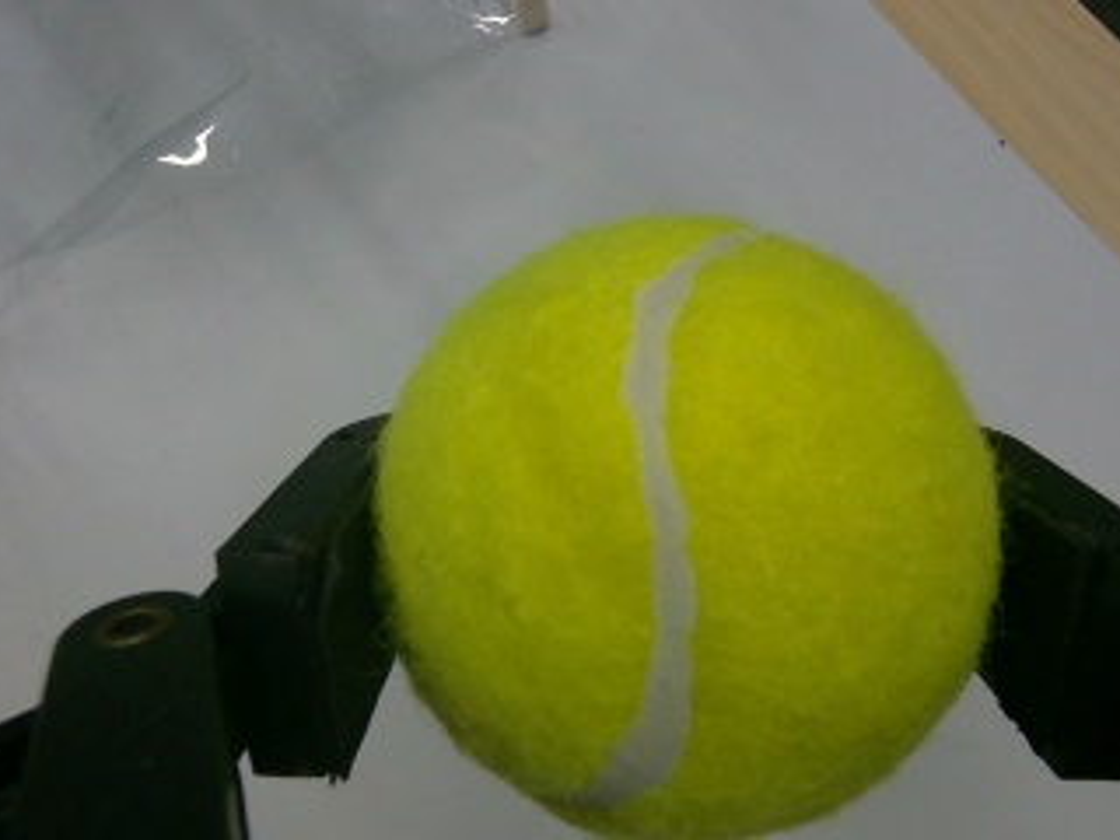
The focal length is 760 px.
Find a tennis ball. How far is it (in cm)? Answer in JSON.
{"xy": [687, 505], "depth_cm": 6.0}
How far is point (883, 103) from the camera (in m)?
0.280
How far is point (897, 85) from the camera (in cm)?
28.3
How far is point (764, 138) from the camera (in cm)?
27.3
